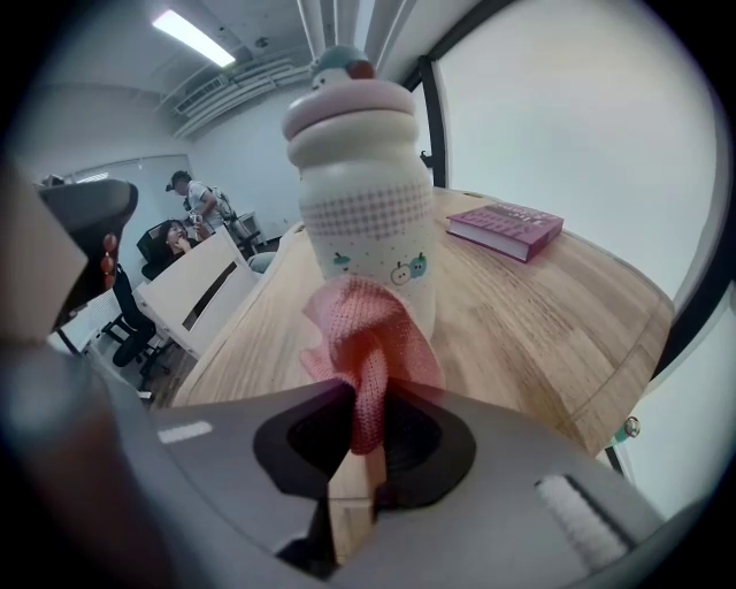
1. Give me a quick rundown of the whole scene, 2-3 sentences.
A gripper is holding a pink cloth over a light wooden table, right in front of a white bottle with a checked band and fruit prints. A purple-pink book lies further back on the table. Off to the left there are chairs and two people in a room with exposed ceiling ducts.
2. delta depth the spot at pixel (x=269, y=158) vs the spot at pixel (x=469, y=207) (millimetres)? Answer in a sentence.
The offset in depth of the spot at pixel (x=269, y=158) relative to the spot at pixel (x=469, y=207) is 1919 millimeters.
3. Judging by depth only, is the spot at pixel (x=383, y=405) nearer to the viewer than the spot at pixel (x=423, y=146)? Answer yes or no.
Yes
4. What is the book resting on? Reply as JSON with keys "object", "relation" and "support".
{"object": "book", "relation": "on", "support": "wooden table"}
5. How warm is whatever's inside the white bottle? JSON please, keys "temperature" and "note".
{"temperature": null, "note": "can't tell from a photo; the contents aren't visible and there's no temperature reading"}
6. How far is the spot at pixel (x=346, y=382) from me, looking through this camera (millimetres)? Answer in a sentence.
From where the picture was taken, the spot at pixel (x=346, y=382) is about 89 millimeters away.
7. Which is nearest the camera out of the drink container at (x=361, y=207) and the spot at pixel (x=320, y=280)? Answer in a sentence.
In the comparison between the drink container at (x=361, y=207) and the spot at pixel (x=320, y=280), the closer to the camera is the drink container at (x=361, y=207).
